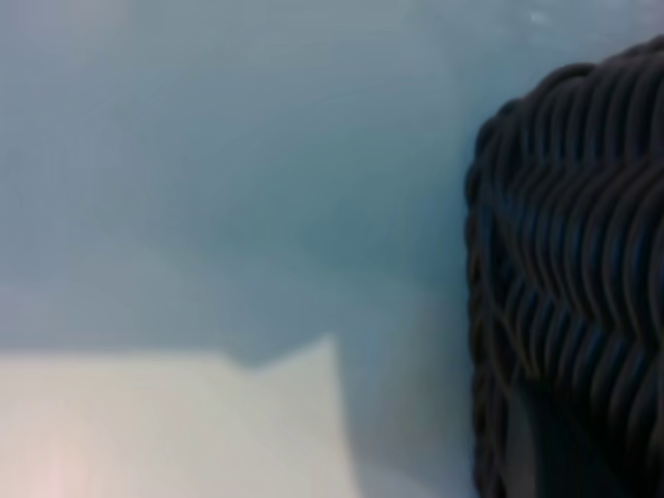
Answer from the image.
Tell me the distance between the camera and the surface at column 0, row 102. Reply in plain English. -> Roughly 13.0 centimetres from the viewpoint.
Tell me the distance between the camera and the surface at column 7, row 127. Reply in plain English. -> Roughly 13.1 centimetres from the viewpoint.
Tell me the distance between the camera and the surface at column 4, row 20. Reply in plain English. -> Roughly 12.8 centimetres from the viewpoint.
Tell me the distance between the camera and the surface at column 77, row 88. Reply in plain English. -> Roughly 13.2 centimetres from the viewpoint.
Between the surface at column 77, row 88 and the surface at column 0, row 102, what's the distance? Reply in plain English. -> Roughly 1.8 centimetres in a straight line.
